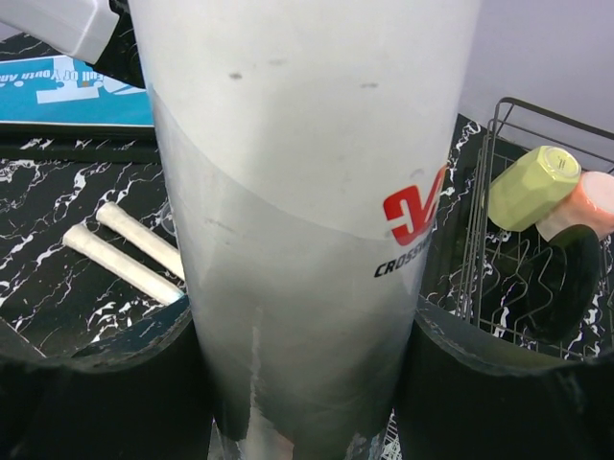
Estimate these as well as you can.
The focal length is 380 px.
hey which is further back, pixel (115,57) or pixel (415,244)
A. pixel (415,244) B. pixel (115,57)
B
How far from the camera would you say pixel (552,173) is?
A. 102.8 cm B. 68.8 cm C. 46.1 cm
C
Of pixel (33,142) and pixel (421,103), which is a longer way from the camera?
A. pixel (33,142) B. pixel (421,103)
A
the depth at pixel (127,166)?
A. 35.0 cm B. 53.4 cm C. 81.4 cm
B
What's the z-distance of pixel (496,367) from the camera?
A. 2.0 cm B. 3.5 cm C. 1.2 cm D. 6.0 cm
D
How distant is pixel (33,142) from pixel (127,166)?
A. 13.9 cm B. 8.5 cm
A
